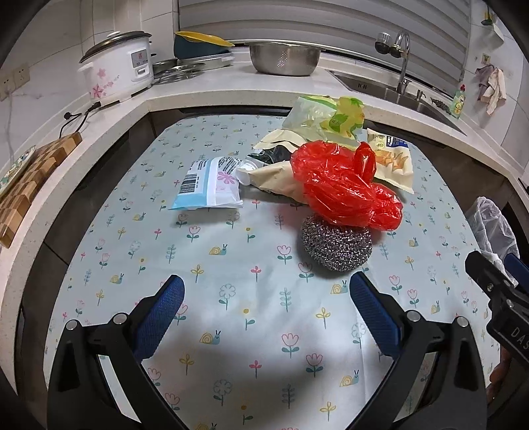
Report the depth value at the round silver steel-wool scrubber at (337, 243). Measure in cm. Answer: 18.1 cm
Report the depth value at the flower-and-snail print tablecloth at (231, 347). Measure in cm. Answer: 15.4 cm
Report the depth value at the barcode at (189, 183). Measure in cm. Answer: 22.9 cm
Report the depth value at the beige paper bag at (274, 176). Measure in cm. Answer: 24.3 cm
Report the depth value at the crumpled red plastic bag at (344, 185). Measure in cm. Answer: 16.6 cm
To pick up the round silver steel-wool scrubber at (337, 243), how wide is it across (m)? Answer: 0.043 m
